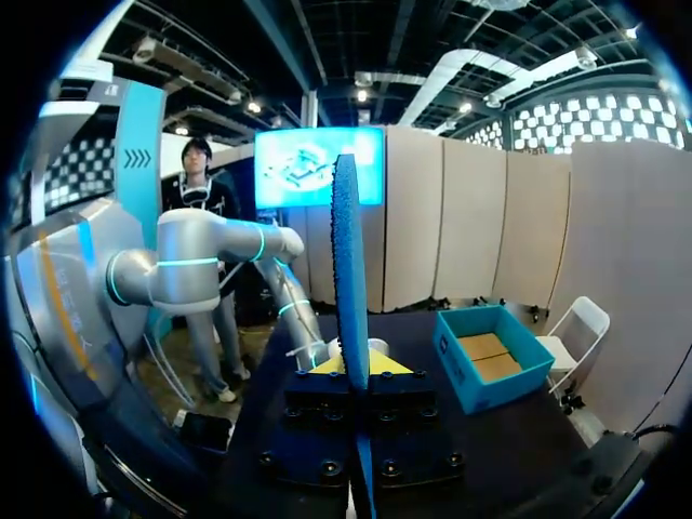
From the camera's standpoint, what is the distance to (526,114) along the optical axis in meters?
3.298

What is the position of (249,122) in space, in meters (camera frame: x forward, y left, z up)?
(4.654, 2.996, 3.822)

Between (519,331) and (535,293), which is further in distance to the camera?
(535,293)

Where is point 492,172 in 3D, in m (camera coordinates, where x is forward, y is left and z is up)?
(2.014, -1.411, 1.008)

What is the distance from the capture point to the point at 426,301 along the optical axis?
100.14 inches

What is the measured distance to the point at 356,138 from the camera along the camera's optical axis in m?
1.591

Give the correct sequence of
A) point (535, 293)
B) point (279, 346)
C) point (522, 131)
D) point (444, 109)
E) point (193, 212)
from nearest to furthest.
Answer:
point (193, 212) → point (279, 346) → point (535, 293) → point (522, 131) → point (444, 109)

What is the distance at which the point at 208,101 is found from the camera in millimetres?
3271

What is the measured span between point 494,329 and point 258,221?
2.205 m

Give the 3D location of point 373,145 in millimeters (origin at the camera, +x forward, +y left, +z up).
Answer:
(1624, -95, 954)

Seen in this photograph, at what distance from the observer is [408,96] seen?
169.11 inches

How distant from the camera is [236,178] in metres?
2.004

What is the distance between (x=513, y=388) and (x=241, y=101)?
6.126 m

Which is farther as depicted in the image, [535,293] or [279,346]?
[535,293]

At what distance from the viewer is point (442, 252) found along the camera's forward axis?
232.5 centimetres

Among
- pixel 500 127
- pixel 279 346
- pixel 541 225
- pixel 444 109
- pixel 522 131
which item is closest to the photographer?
pixel 279 346

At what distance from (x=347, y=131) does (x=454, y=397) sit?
1.805 m

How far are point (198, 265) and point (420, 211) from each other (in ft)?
6.583

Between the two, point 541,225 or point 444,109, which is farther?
point 444,109

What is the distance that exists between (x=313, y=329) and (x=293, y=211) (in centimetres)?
183.3

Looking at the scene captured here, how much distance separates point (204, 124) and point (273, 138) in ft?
16.355

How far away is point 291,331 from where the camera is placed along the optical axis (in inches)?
23.91

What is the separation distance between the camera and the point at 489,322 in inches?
32.13
